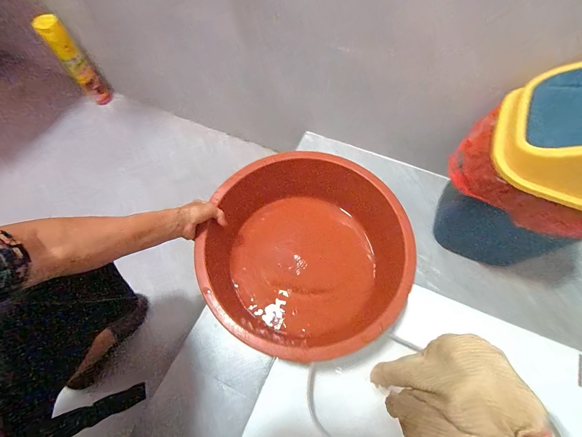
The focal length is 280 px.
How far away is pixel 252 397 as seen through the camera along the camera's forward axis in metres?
0.51

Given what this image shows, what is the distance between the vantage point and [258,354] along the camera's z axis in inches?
21.20

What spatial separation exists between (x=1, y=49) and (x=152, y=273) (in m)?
0.90

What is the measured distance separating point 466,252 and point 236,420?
1.823 feet

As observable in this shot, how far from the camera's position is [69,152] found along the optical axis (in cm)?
100.1

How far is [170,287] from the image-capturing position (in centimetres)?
73.5

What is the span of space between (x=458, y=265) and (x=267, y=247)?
41.1 cm

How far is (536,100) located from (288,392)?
608 mm

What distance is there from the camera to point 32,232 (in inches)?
12.11

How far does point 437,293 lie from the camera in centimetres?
57.0

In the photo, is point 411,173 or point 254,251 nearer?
point 254,251

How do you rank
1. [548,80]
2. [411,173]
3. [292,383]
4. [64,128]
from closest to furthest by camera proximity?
[548,80]
[292,383]
[411,173]
[64,128]

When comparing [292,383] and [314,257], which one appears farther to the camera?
[314,257]

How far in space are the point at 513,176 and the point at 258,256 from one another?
459 millimetres

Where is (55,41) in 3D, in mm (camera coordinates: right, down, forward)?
(-723, -542, 852)

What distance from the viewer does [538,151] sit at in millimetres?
353

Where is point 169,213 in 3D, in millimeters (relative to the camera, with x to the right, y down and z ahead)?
(-196, -7, 445)

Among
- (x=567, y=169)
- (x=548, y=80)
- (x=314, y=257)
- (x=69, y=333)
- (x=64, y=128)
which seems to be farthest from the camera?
(x=64, y=128)

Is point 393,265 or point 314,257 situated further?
point 314,257

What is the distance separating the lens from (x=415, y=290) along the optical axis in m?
0.57

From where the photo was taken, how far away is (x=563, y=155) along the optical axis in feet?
1.10

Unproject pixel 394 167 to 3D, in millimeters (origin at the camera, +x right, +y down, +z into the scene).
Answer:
(263, -130, 706)

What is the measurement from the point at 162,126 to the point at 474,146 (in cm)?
93.7
